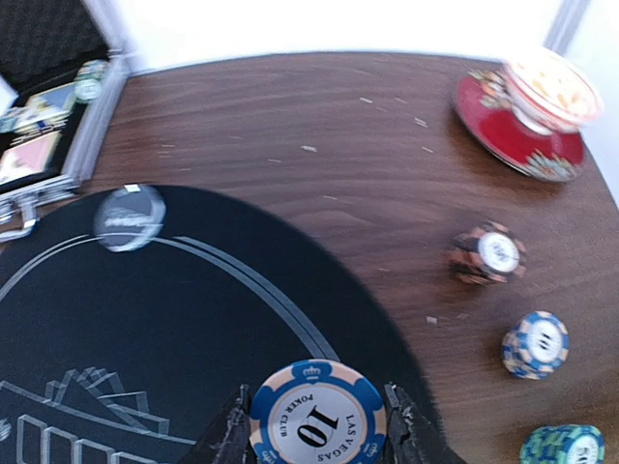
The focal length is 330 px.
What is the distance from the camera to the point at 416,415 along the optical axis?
2.87 inches

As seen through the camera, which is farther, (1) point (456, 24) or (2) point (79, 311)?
(1) point (456, 24)

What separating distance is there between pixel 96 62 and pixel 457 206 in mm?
439

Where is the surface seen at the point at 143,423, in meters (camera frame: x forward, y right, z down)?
(0.174, -0.116, 0.131)

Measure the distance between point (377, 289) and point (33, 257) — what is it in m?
0.313

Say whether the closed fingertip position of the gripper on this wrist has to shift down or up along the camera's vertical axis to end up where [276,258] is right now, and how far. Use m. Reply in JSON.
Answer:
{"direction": "up", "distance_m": 0.034}

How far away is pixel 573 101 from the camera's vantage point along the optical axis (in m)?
0.240

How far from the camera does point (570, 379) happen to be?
0.178 metres

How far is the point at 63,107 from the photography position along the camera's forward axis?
301 mm

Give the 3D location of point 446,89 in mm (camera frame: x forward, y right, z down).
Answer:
(322, 147, -156)

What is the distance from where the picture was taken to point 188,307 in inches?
8.44

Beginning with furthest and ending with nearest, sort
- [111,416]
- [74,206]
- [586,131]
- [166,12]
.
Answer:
[586,131] > [166,12] > [74,206] > [111,416]

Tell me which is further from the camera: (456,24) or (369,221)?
(456,24)

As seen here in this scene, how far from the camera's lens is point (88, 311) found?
21.1 centimetres

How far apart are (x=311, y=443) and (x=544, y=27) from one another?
1.736 feet

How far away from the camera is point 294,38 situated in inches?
14.10

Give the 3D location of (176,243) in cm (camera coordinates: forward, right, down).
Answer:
(23.7, -10.6, 1.0)

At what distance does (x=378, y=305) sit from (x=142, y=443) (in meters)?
0.190

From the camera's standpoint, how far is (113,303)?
0.215 meters

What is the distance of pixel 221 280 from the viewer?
0.224 m

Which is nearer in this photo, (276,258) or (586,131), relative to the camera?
(276,258)

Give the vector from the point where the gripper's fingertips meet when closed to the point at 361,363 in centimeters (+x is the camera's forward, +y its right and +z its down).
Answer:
(10.3, 2.8, 3.1)

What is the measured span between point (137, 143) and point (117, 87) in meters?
0.122

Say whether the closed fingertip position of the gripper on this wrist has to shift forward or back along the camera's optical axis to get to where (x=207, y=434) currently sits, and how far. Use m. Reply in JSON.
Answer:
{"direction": "back", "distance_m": 0.026}

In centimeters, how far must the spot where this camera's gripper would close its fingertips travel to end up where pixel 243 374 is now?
11.8

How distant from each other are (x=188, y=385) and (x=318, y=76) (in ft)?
1.040

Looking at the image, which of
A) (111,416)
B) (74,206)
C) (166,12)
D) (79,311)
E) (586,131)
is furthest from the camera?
(586,131)
